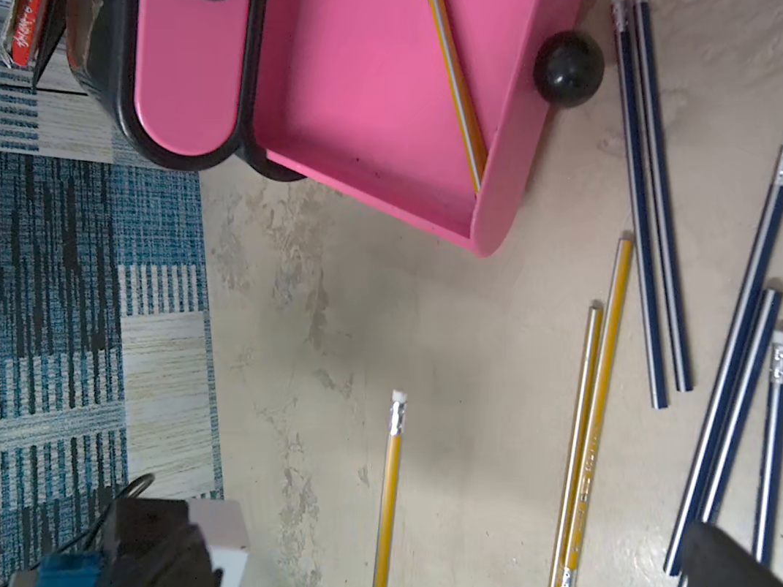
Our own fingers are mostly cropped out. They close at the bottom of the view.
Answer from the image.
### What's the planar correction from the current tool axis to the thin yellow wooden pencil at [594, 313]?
Right: 76 mm and down: 45 mm.

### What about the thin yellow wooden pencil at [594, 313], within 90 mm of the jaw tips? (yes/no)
No.

